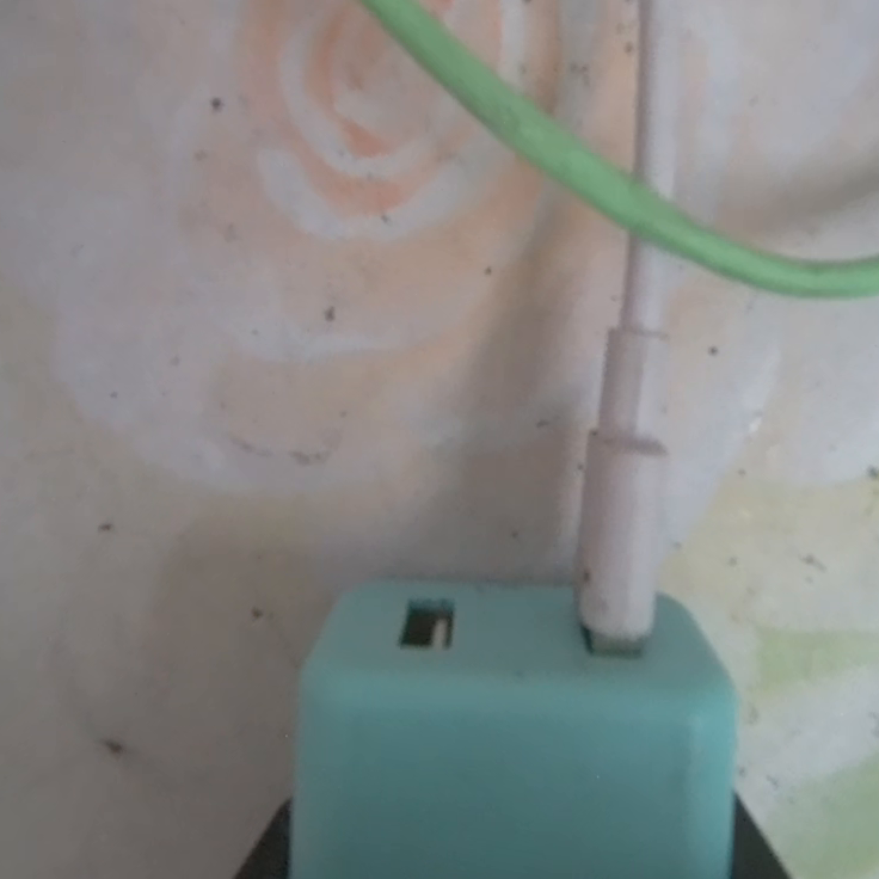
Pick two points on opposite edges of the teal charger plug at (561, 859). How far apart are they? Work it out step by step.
Actual span ≈ 3.9 cm
Opposite edges: (291, 853), (731, 863)
Span in the image = √((731 − 291)² + (863 − 853)²) = 440 px
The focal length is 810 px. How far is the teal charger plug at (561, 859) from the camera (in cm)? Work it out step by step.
Depth = focal length × actual span / span in the image = 810 × 3.9 / 440 = 7.2 cm
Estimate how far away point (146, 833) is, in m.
0.096
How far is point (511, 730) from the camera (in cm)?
6.9
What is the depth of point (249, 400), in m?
0.091
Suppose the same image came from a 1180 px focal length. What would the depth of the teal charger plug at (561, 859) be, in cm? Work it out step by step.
Depth = focal length × actual span / span in the image = 1180 × 3.9 / 440 = 10.5 cm
